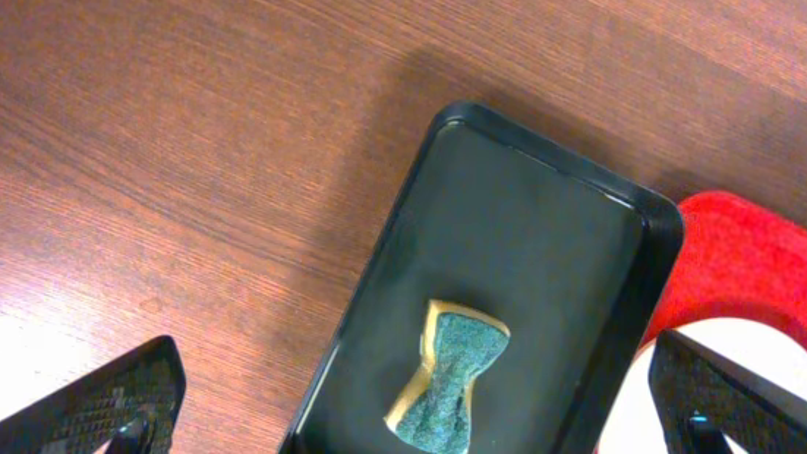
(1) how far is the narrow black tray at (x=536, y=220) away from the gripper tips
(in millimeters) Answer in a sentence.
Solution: The Euclidean distance from the gripper fingertips to the narrow black tray at (x=536, y=220) is 264 millimeters.
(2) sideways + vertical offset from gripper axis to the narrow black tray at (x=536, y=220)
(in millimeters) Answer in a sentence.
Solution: It's 84 millimeters right and 99 millimeters down in the gripper's frame.
